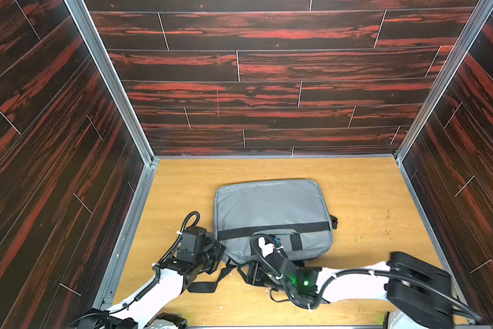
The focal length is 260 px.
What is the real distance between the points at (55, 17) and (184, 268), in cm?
80.5
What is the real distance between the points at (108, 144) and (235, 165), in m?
0.508
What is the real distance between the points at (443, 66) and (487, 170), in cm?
40.1
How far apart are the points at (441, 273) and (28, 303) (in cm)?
90.5
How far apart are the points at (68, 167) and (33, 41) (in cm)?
32.1
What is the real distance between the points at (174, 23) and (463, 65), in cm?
95.2
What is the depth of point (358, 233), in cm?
97.7
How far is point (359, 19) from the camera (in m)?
0.790
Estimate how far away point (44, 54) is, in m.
0.667
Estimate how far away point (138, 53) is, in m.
0.885
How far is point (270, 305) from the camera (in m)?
0.827
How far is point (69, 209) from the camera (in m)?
0.758
